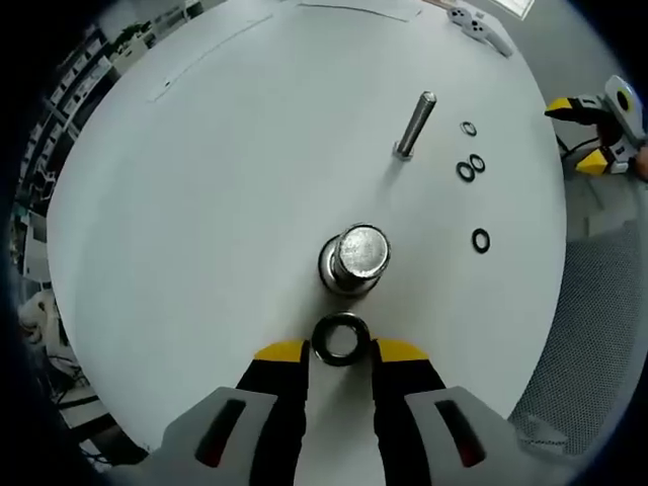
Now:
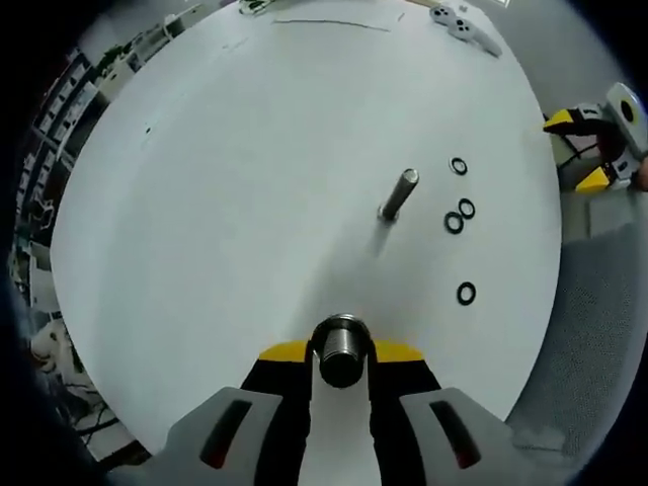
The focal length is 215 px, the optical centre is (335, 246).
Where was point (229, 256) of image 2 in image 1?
[236, 180]
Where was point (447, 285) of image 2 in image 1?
[460, 232]
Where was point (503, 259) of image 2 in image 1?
[513, 217]
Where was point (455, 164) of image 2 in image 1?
[465, 126]
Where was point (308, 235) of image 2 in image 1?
[322, 162]
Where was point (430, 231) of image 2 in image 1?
[443, 175]
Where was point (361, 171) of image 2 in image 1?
[378, 117]
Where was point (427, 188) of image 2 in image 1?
[439, 142]
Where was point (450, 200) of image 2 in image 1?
[461, 154]
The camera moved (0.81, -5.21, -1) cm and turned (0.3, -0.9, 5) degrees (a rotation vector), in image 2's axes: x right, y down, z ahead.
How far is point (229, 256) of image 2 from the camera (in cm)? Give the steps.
Same point in image 1: (236, 180)
Lens distortion: too large to triangulate
Depth by eye ≈ 16.0 cm
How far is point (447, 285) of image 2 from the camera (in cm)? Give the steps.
Same point in image 1: (460, 232)
Lens distortion: too large to triangulate
Depth by eye ≈ 15.0 cm
